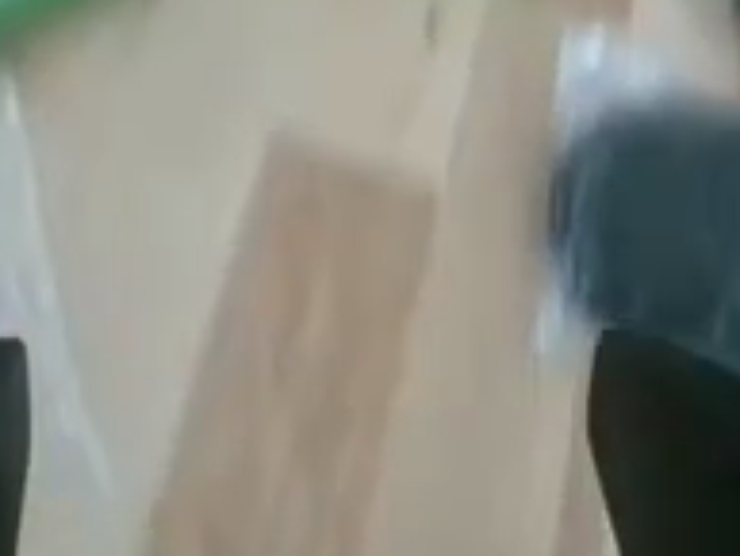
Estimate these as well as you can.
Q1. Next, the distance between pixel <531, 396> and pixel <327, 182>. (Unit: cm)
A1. 7.3 cm.

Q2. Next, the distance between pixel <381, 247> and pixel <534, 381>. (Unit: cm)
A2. 4.9 cm.

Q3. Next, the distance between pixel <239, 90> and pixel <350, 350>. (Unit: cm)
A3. 7.5 cm.

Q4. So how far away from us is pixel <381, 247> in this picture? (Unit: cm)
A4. 31.7 cm.

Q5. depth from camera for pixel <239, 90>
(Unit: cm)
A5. 32.3 cm.

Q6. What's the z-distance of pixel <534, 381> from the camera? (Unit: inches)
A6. 12.4 in.

